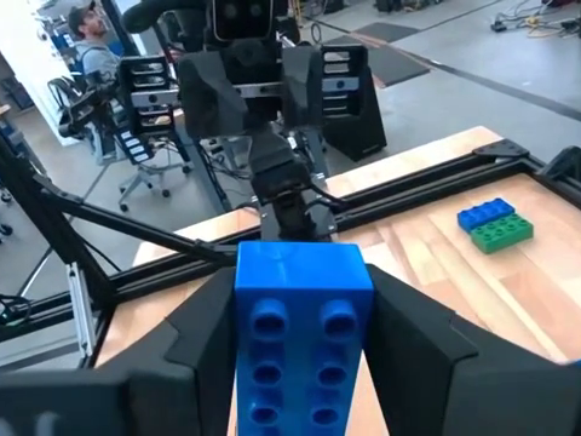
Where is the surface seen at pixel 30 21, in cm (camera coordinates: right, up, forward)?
(-306.8, 232.6, 435.3)

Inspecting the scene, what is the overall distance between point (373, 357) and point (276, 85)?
24.4cm

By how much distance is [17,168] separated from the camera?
1.743 feet

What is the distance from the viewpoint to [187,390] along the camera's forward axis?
0.174ft

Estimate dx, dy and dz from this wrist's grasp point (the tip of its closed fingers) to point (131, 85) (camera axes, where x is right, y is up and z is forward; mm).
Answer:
(-118, 113, 163)

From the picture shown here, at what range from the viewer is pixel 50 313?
2.255 ft

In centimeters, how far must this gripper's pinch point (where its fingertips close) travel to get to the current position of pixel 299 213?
51.3

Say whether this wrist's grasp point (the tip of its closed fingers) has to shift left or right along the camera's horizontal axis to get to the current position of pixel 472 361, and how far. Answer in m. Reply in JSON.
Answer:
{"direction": "right", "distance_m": 0.025}

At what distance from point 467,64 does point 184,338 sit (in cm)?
383.6

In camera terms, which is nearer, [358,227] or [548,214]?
[548,214]

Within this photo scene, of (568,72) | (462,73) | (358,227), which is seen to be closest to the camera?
(358,227)

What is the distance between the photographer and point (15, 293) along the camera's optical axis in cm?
252.1

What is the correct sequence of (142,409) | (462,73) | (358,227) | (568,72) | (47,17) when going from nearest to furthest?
(142,409) < (358,227) < (568,72) < (462,73) < (47,17)

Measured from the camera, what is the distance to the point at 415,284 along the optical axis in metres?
0.510

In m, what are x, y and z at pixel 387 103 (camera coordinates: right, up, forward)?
(0.774, 0.918, 3.184)

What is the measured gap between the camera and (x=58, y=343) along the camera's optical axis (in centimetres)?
195.2

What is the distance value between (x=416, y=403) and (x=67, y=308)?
0.758m

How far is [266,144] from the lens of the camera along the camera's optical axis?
58.5cm

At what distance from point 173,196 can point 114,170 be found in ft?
4.052

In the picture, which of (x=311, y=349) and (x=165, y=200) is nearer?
(x=311, y=349)

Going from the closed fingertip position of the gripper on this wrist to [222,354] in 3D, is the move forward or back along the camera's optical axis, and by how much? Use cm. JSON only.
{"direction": "back", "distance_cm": 3.4}

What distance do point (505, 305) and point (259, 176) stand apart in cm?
35.1

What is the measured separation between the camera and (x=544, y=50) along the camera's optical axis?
3100 millimetres

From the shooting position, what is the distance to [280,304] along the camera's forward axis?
0.089 m

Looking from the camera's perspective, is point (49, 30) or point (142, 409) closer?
point (142, 409)

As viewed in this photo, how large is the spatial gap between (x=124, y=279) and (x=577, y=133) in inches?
91.36

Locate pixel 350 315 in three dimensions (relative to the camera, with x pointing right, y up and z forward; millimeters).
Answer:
(13, -22, 89)
